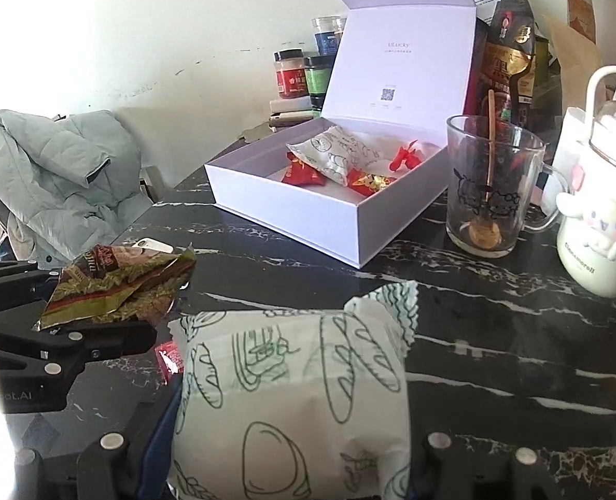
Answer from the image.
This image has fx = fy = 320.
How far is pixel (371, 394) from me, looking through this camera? 3.0 in
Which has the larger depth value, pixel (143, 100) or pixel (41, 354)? pixel (143, 100)
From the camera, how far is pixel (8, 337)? 3.4 in
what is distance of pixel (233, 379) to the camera 3.2 in
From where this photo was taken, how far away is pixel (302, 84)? 23.8 in
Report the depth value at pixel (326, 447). 2.7 in
